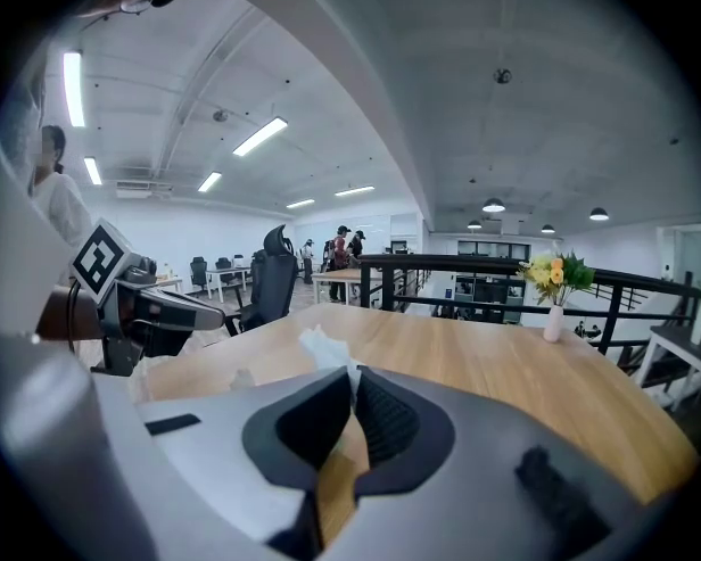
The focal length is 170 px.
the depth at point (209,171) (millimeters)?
Somewhere near 3387 mm.
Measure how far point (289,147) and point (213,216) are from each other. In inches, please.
Best guess: 122.3 in.
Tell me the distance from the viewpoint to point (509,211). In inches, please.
Around 161.8 in.
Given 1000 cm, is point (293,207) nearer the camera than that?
yep
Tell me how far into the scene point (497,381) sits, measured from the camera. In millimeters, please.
It's about 266 mm away.
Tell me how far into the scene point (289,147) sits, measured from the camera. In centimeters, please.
About 332.4 cm from the camera.
